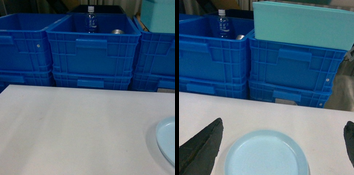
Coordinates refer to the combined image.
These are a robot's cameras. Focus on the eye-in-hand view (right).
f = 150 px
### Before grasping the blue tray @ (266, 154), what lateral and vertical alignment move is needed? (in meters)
left: 0.02, down: 0.24

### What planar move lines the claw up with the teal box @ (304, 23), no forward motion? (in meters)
right: 0.08, up: 0.03

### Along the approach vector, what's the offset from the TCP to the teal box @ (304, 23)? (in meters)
0.38

